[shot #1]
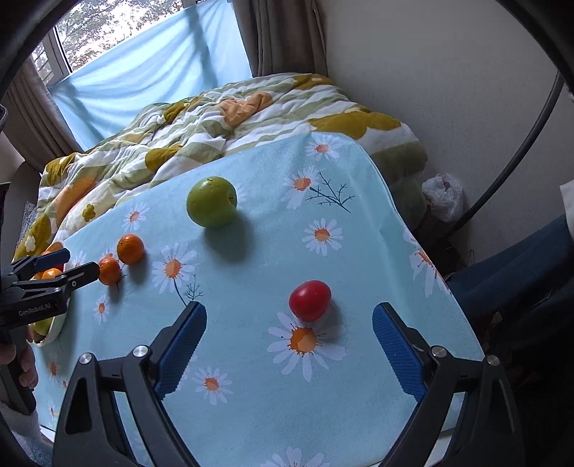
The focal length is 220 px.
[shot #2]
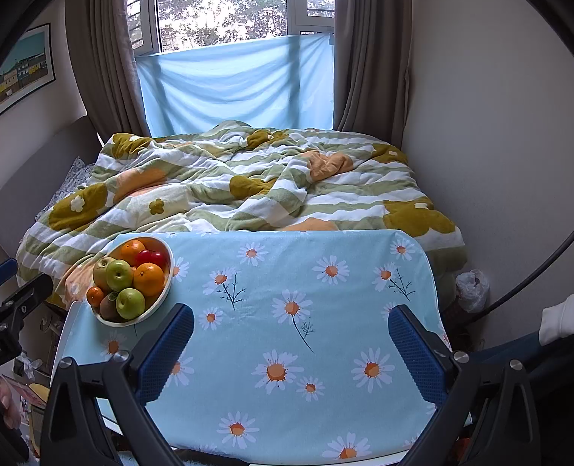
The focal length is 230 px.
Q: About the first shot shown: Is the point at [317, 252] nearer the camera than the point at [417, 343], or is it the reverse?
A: The point at [417, 343].
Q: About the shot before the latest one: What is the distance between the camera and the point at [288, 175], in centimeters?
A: 26.4 cm.
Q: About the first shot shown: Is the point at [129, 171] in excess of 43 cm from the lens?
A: Yep.
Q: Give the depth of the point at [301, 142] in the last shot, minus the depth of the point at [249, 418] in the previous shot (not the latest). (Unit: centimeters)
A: 95.4 cm.
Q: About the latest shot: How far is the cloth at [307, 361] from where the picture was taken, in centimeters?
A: 28.7 cm.
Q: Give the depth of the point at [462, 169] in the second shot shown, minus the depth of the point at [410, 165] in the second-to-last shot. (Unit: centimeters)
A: 30.3 cm.
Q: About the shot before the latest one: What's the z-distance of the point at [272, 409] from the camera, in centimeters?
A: 14.2 cm.
